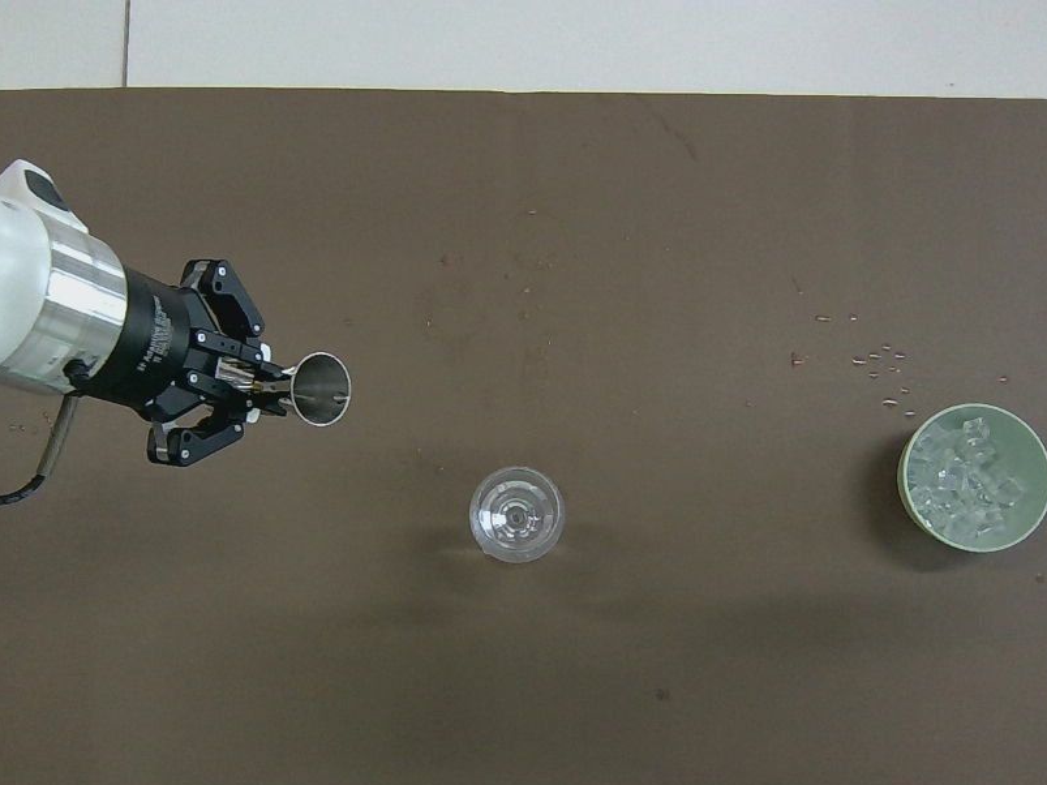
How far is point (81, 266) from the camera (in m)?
0.431
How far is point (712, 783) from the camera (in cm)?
82.1
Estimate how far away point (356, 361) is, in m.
0.873
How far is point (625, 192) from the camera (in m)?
0.886
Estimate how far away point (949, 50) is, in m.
0.912
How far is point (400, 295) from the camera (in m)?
0.877
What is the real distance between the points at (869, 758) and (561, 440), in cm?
41.0
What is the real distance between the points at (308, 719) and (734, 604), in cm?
41.5
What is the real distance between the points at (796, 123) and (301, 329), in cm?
53.3
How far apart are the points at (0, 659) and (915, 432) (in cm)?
88.5
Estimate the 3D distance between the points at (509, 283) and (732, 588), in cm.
36.5
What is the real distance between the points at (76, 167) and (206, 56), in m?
0.172
